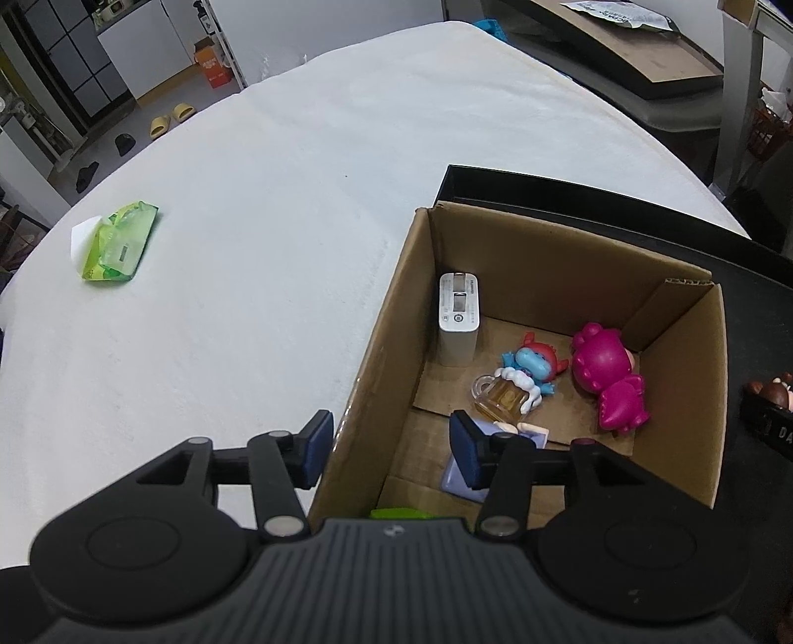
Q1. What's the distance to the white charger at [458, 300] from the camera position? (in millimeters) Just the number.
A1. 189

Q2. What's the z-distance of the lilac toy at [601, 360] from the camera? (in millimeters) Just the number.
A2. 173

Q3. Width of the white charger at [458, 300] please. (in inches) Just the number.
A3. 0.8

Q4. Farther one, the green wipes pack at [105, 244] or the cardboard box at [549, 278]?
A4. green wipes pack

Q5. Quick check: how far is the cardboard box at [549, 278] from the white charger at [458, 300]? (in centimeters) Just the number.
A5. 4.9

